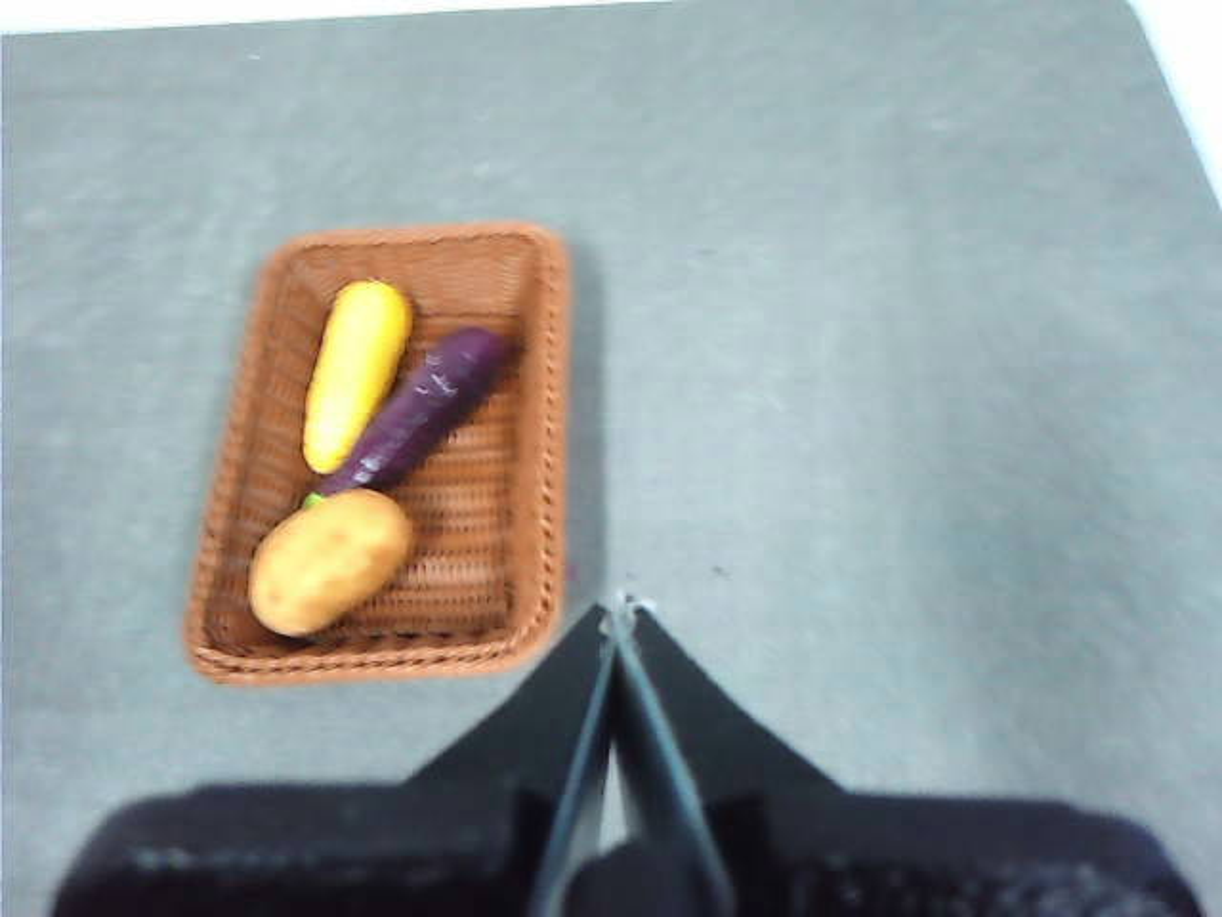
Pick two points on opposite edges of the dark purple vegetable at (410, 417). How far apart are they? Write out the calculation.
Real span ≈ 3.6 cm
Edges: (390, 399), (437, 441)
Apparent span = √((437 - 390)² + (441 - 399)²) = 63 px
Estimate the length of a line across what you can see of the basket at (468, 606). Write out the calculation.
Real span ≈ 19.4 cm
Edges: (219, 450), (563, 457)
Apparent span = √((563 - 219)² + (457 - 450)²) = 344 px
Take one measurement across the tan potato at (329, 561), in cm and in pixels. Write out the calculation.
Real span ≈ 5.6 cm
Edges: (296, 514), (357, 602)
Apparent span = √((357 - 296)² + (602 - 514)²) = 107 px
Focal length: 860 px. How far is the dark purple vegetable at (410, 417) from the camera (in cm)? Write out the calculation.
Distance = focal length × real span / apparent span = 860 × 3.6 / 63 = 49.1 cm
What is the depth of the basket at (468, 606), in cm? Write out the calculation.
Distance = focal length × real span / apparent span = 860 × 19.4 / 344 = 48.5 cm
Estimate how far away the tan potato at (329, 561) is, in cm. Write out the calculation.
Distance = focal length × real span / apparent span = 860 × 5.6 / 107 = 45.0 cm
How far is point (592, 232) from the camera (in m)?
0.626
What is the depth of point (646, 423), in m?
0.552
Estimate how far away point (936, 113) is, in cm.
66.7
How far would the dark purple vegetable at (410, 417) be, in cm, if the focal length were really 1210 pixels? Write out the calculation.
Distance = focal length × real span / apparent span = 1210 × 3.6 / 63 = 69.1 cm
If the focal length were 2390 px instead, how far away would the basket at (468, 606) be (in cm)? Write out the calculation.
Distance = focal length × real span / apparent span = 2390 × 19.4 / 344 = 134.8 cm
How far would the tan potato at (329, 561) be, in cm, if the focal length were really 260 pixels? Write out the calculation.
Distance = focal length × real span / apparent span = 260 × 5.6 / 107 = 13.6 cm
